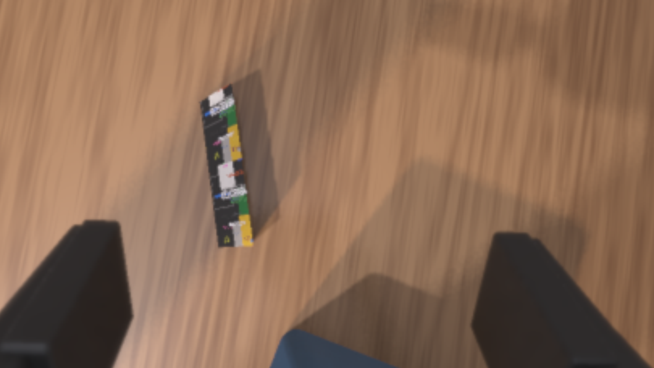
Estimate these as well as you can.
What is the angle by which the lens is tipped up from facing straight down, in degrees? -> 10
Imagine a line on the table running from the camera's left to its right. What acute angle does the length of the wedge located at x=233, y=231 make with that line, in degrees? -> 82
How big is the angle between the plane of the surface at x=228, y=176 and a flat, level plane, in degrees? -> 61
